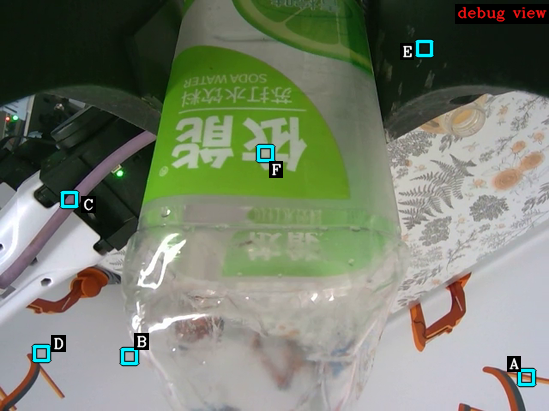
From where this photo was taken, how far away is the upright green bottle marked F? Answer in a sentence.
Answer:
The image puts the upright green bottle marked F at a depth of 6.3 centimetres.
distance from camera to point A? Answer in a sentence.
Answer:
Judging by eye, point A is 53.2 centimetres from the camera.
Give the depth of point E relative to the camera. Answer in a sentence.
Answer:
Judging by eye, point E is 6.2 centimetres from the camera.
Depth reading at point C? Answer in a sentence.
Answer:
Point C appears at a camera distance of 19.7 centimetres.
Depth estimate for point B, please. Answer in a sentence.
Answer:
Looking through the camera, point B is about 69.8 centimetres away.
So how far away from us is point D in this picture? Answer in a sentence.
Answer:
In this image, the depth of point D is roughly 61.7 centimetres.
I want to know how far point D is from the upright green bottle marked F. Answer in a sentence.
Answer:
As the crow flies, point D to the upright green bottle marked F is 76.0 centimetres.
